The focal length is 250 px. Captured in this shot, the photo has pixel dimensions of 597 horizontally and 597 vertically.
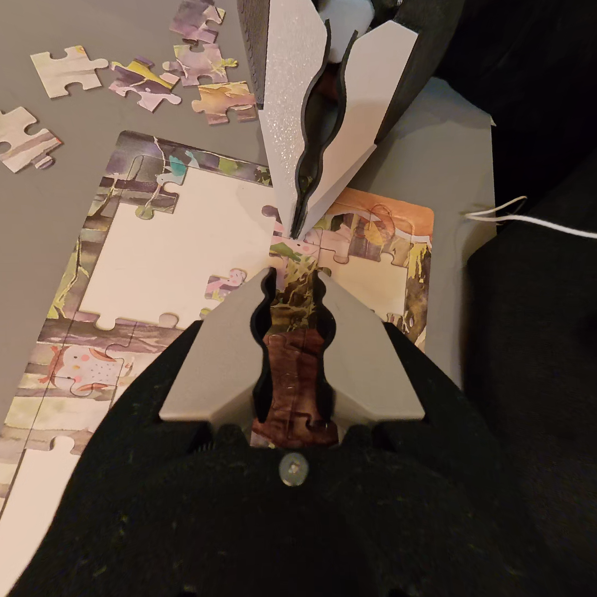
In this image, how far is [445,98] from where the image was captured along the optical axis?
0.678 ft

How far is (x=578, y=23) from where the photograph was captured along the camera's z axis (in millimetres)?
165

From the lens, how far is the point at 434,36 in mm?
104

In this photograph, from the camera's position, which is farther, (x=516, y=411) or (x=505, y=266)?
(x=505, y=266)

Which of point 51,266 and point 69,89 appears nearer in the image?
point 51,266

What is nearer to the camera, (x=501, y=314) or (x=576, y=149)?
(x=501, y=314)

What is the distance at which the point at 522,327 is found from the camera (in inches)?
5.59

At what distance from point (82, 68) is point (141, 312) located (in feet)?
0.549

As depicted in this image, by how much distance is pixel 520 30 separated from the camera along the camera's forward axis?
6.71 inches

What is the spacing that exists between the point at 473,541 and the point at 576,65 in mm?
299

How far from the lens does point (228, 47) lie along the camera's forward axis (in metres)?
0.184

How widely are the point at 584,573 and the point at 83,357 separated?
0.845 ft

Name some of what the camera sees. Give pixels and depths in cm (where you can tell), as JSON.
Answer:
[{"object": "jigsaw puzzle board", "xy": [177, 258], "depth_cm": 15.0}, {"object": "white cable", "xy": [533, 221]}]

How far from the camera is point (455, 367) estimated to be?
16.3 centimetres

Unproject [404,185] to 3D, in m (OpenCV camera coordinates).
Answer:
(0.078, -0.083, 0.184)

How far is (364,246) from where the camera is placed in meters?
0.170

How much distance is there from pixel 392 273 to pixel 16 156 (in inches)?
9.42

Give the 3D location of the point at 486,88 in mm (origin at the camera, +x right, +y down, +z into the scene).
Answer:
(150, -168, 200)
